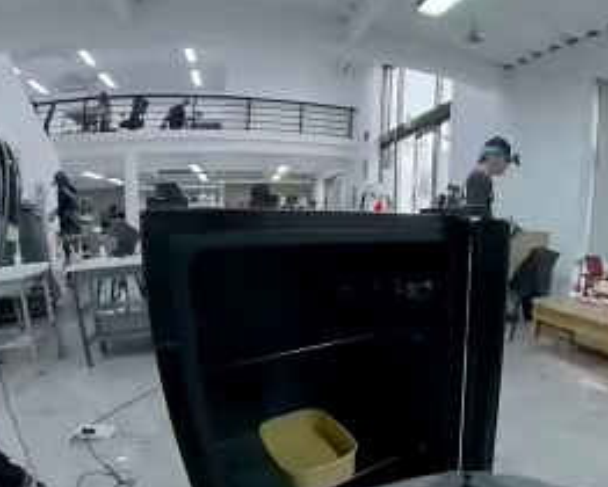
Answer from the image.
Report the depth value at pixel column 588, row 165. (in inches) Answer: Around 100.2 in.
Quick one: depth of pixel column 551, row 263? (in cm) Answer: 263.4 cm or so.
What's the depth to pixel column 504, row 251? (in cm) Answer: 40.0 cm, roughly.
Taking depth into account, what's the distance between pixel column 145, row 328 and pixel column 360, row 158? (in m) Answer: Around 5.958 m.
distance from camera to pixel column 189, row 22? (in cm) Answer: That's 310.1 cm.
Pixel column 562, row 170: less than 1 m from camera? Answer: no
